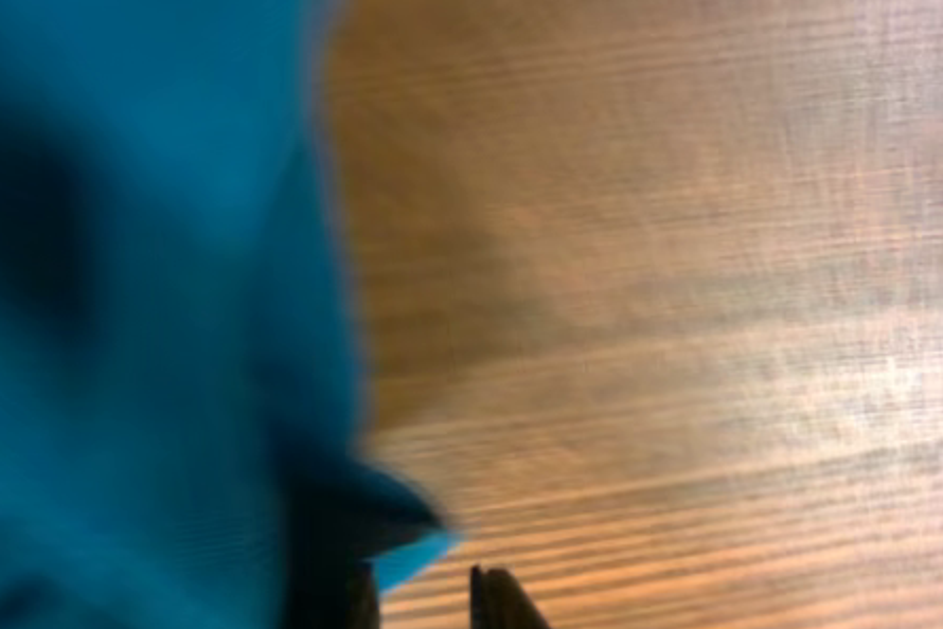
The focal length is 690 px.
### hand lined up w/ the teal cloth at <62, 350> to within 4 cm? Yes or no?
No.

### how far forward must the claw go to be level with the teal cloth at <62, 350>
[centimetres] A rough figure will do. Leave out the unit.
6

